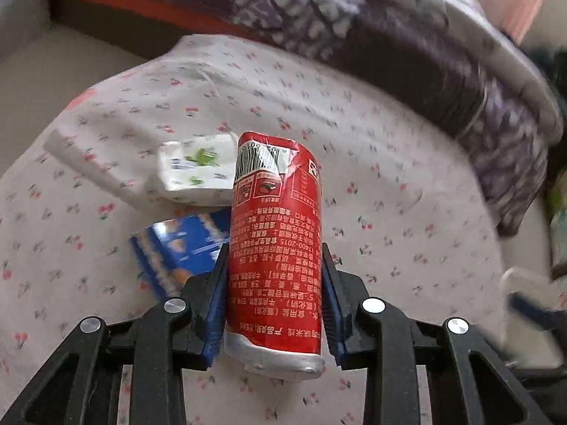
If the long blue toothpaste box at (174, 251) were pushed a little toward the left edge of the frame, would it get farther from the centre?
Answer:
yes
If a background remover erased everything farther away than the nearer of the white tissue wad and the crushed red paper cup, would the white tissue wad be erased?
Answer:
yes
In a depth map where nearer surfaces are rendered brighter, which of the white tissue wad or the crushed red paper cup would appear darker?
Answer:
the white tissue wad
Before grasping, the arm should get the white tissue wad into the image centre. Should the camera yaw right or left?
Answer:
left
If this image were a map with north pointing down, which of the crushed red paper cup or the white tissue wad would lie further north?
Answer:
the crushed red paper cup
